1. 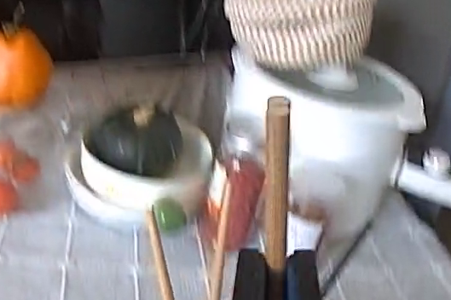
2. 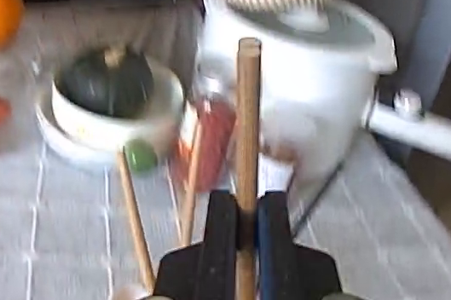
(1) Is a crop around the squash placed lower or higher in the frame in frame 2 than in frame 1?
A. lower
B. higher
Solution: B
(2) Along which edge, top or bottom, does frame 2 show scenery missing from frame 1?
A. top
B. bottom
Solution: B
